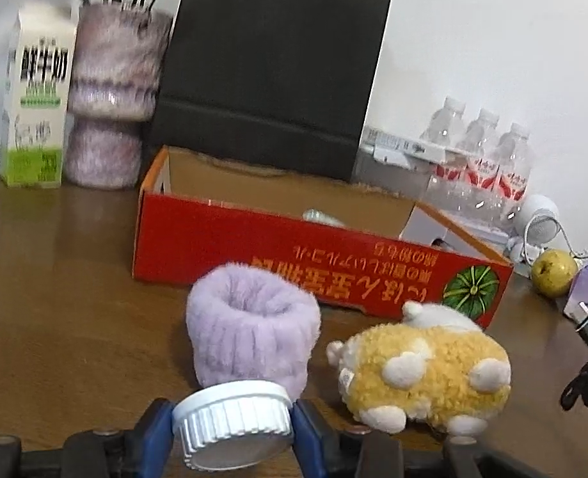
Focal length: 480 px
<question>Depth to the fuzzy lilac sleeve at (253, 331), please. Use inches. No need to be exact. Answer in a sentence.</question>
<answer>It's about 9 inches away.</answer>
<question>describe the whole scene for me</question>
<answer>A gripper with blue-tipped fingers is holding a white ribbed cap over a brown tabletop. Just past it are a fuzzy lilac ring-shaped item and a yellow and white plush toy, with an open red cardboard box behind them. Further back are a milk carton on the left, a tall black panel, and clear bottles with red and white labels on the right.</answer>
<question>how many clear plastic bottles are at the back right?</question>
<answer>Three bottles.</answer>
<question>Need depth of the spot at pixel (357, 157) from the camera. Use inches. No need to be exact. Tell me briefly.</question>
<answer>Depth: 24 inches.</answer>
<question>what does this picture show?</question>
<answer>A gripper holding a white cap in front of a fuzzy lilac item, a plush toy and a red cardboard box on a brown table.</answer>
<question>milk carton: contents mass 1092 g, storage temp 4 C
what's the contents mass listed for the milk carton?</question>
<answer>The milk carton's contents mass is listed as 1092 g.</answer>
